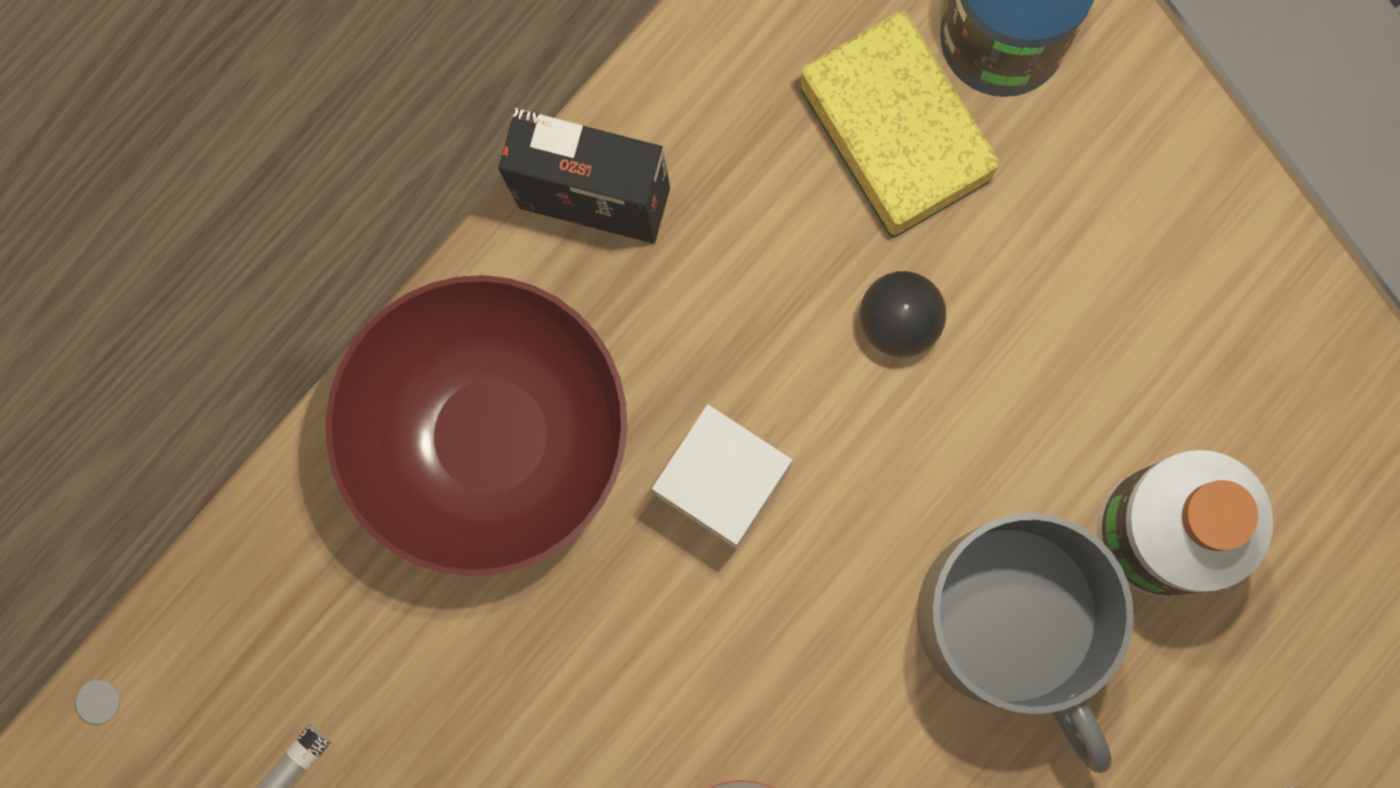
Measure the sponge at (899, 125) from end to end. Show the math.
True span ≈ 9.6 cm
Endpoints: (848, 41), (948, 206)
Span in the image = √((948 - 848)² + (206 - 41)²) = 193 px
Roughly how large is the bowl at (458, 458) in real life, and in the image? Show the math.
True span ≈ 14.4 cm
Endpoints: (408, 560), (543, 290)
Span in the image = √((543 - 408)² + (560 - 290)²) = 302 px
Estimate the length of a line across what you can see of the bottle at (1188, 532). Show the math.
True span ≈ 6.1 cm
Endpoints: (1158, 462), (1214, 589)
Span in the image = √((1214 - 1158)² + (589 - 462)²) = 139 px
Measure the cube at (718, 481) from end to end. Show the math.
True span ≈ 4.9 cm
Endpoints: (693, 520), (750, 433)
Span in the image = √((750 - 693)² + (520 - 433)²) = 104 px
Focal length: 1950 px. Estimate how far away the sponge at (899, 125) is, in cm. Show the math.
Distance from the camera = focal length × true span / span in the image = 1950 × 9.6 / 193 = 97.0 cm
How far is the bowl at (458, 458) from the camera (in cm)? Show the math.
Distance from the camera = focal length × true span / span in the image = 1950 × 14.4 / 302 = 93.0 cm
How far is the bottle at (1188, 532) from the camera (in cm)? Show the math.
Distance from the camera = focal length × true span / span in the image = 1950 × 6.1 / 139 = 85.6 cm
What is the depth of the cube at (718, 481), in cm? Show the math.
Distance from the camera = focal length × true span / span in the image = 1950 × 4.9 / 104 = 91.9 cm
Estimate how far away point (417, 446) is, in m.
0.97
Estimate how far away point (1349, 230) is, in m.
0.97
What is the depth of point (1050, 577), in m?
0.96
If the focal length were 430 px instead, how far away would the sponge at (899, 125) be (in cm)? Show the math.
Distance from the camera = focal length × true span / span in the image = 430 × 9.6 / 193 = 21.4 cm
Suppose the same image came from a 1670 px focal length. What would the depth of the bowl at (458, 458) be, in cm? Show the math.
Distance from the camera = focal length × true span / span in the image = 1670 × 14.4 / 302 = 79.6 cm
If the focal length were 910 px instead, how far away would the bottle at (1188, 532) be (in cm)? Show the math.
Distance from the camera = focal length × true span / span in the image = 910 × 6.1 / 139 = 39.9 cm
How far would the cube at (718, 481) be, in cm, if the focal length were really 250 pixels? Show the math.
Distance from the camera = focal length × true span / span in the image = 250 × 4.9 / 104 = 11.8 cm
